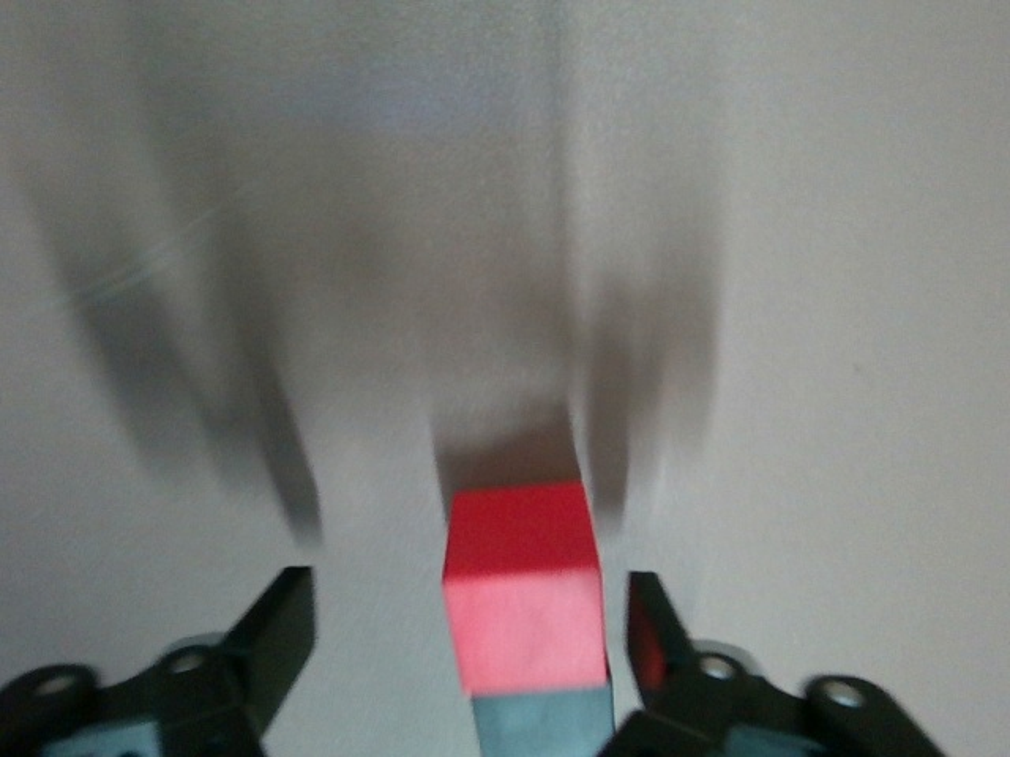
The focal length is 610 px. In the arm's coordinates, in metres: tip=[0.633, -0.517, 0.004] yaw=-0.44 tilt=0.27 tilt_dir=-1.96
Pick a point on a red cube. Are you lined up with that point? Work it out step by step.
Red cube: pixel (521, 574)
Where the gripper would land: (471, 616)
Offset right in the picture ≈ 0.013 m
Offset up in the picture ≈ 0.036 m
Picture right, in the arm's axes = (cos(yaw), sin(yaw)) = (cos(-0.44), sin(-0.44)) = (0.905, -0.426)
Picture up, in the arm's axes = (-sin(yaw), cos(yaw)) = (0.426, 0.905)
Move = offset right × picture right + offset up × picture up = 0.013 × (0.905, -0.426) + 0.036 × (0.426, 0.905) = (0.027, 0.027) m
Goal = tip + move = (0.633, -0.517) + (0.027, 0.027) = (0.660, -0.490) m
Length of the move = √(0.027² + 0.027²) = 0.038 m
Lined up (within 0.02 m)? 0.038 ≥ 0.02, so no
